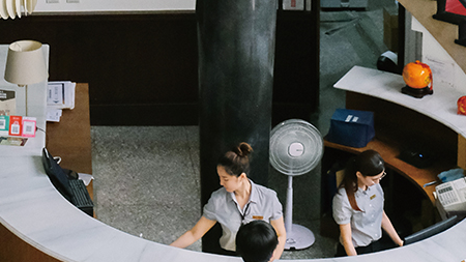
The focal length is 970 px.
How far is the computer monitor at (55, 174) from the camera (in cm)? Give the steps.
Opposite edges: (43, 147), (70, 200)
Real size ~ 36.0 cm
Size in pixels = sqrt((70 - 43)**2 + (200 - 147)**2) = 59 px
Depth = focal length * real size / size in pixels = 970 * 36.0 / 59 = 591.9 cm
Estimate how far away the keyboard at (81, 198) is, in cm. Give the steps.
Opposite edges: (76, 179), (92, 217)
Real size ~ 25.7 cm
Size in pixels = sqrt((92 - 76)**2 + (217 - 179)**2) = 41 px
Depth = focal length * real size / size in pixels = 970 * 25.7 / 41 = 608.0 cm
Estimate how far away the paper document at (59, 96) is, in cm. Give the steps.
Opposite edges: (46, 95), (74, 95)
Real size ~ 23.1 cm
Size in pixels = 74 - 46 = 28 px
Depth = focal length * real size / size in pixels = 970 * 23.1 / 28 = 800.2 cm
